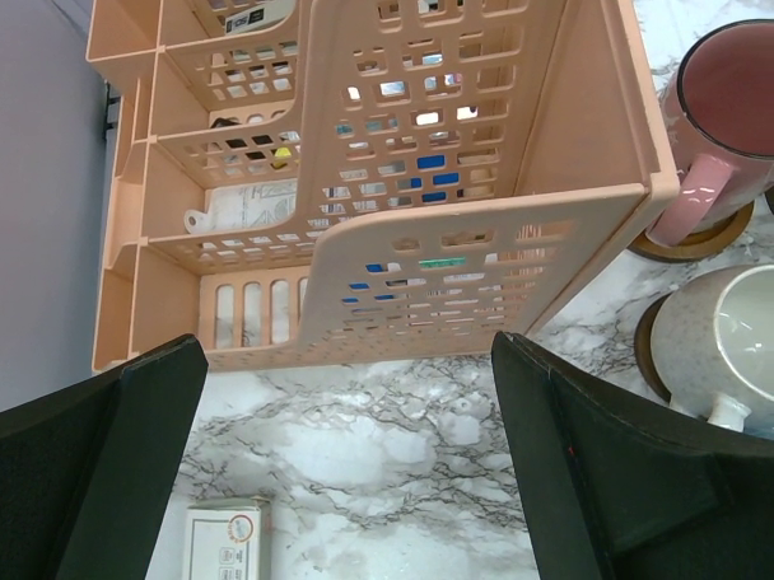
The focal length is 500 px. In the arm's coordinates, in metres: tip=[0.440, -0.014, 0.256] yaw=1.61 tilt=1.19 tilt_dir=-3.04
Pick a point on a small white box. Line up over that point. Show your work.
Small white box: at (227, 529)
Going straight down, the gripper lands at: (409, 402)
Error right in the image ≈ -0.123 m
Error up in the image ≈ -0.084 m
Image right, in the arm's axes = (cos(yaw), sin(yaw)) = (cos(1.61), sin(1.61)) = (-0.039, 0.999)
Image up, in the arm's axes = (-sin(yaw), cos(yaw)) = (-0.999, -0.039)
Move = error right × image right + error up × image up = -0.123 × (-0.039, 0.999) + (-0.084) × (-0.999, -0.039) = (0.089, -0.120) m
Target = tip + move = (0.440, -0.014) + (0.089, -0.120) = (0.529, -0.134) m
Length of the move = √(0.089² + (-0.120)²) = 0.149 m
Lined up before the move (within 0.02 m)? 0.149 ≥ 0.02, so no
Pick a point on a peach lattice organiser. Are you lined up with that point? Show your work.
Peach lattice organiser: at (461, 121)
Going straight down, the gripper lands at: (409, 402)
Error right in the image ≈ 0.041 m
Error up in the image ≈ 0.108 m
Image right, in the arm's axes = (cos(yaw), sin(yaw)) = (cos(1.61), sin(1.61)) = (-0.039, 0.999)
Image up, in the arm's axes = (-sin(yaw), cos(yaw)) = (-0.999, -0.039)
Move = error right × image right + error up × image up = 0.041 × (-0.039, 0.999) + 0.108 × (-0.999, -0.039) = (-0.109, 0.037) m
Target = tip + move = (0.440, -0.014) + (-0.109, 0.037) = (0.331, 0.023) m
Length of the move = √((-0.109)² + 0.037²) = 0.115 m
Lined up (within 0.02 m)? 0.115 ≥ 0.02, so no
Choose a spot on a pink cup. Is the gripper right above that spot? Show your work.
Pink cup: at (718, 96)
Going straight down, the gripper lands at: (409, 402)
Error right in the image ≈ 0.201 m
Error up in the image ≈ 0.169 m
Image right, in the arm's axes = (cos(yaw), sin(yaw)) = (cos(1.61), sin(1.61)) = (-0.039, 0.999)
Image up, in the arm's axes = (-sin(yaw), cos(yaw)) = (-0.999, -0.039)
Move = error right × image right + error up × image up = 0.201 × (-0.039, 0.999) + 0.169 × (-0.999, -0.039) = (-0.177, 0.194) m
Target = tip + move = (0.440, -0.014) + (-0.177, 0.194) = (0.263, 0.180) m
Length of the move = √((-0.177)² + 0.194²) = 0.263 m
Lined up (within 0.02 m)? 0.263 ≥ 0.02, so no
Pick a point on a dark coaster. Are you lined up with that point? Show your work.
Dark coaster: at (699, 246)
Going straight down, the gripper lands at: (409, 402)
Error right in the image ≈ 0.215 m
Error up in the image ≈ 0.105 m
Image right, in the arm's axes = (cos(yaw), sin(yaw)) = (cos(1.61), sin(1.61)) = (-0.039, 0.999)
Image up, in the arm's axes = (-sin(yaw), cos(yaw)) = (-0.999, -0.039)
Move = error right × image right + error up × image up = 0.215 × (-0.039, 0.999) + 0.105 × (-0.999, -0.039) = (-0.113, 0.211) m
Target = tip + move = (0.440, -0.014) + (-0.113, 0.211) = (0.327, 0.197) m
Length of the move = √((-0.113)² + 0.211²) = 0.239 m
Lined up (within 0.02 m)? 0.239 ≥ 0.02, so no
